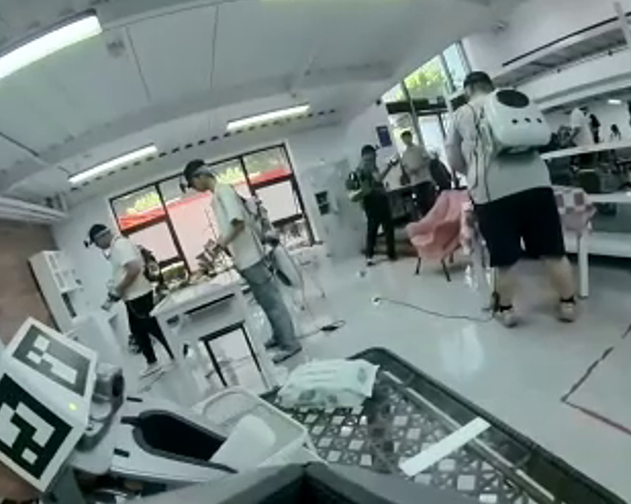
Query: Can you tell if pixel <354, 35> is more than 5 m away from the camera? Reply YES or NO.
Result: NO
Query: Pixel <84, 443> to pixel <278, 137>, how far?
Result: Around 5.39 m.
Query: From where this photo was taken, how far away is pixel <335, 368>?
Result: It's 0.57 m away.
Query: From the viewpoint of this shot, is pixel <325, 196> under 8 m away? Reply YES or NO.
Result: YES
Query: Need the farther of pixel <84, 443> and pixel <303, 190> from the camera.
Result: Pixel <303, 190> is further away.
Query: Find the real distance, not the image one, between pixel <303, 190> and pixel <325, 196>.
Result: About 0.38 m.
